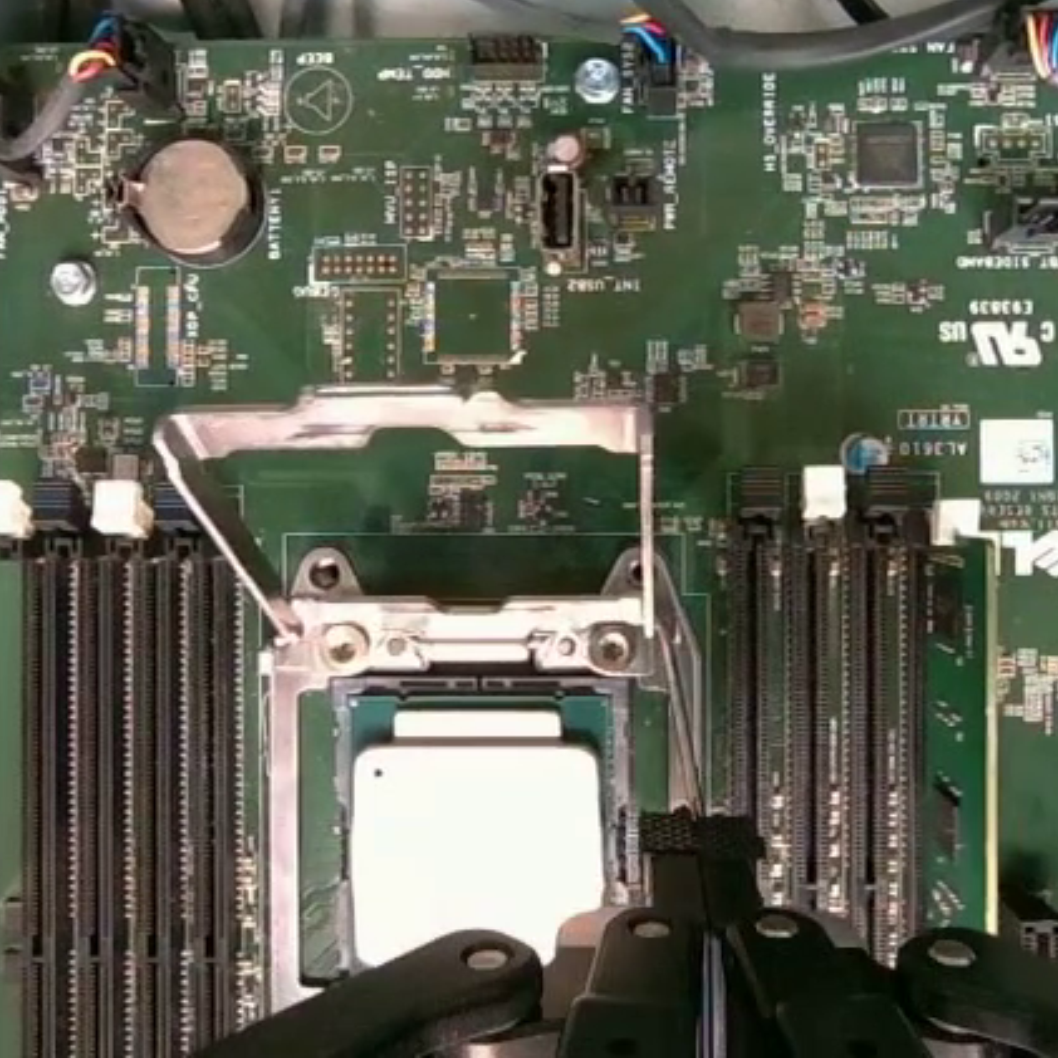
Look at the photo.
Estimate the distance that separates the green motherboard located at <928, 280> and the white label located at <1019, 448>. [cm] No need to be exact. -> 3cm
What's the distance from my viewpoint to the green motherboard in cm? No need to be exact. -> 18cm
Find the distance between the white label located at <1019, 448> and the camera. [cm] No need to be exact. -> 18cm
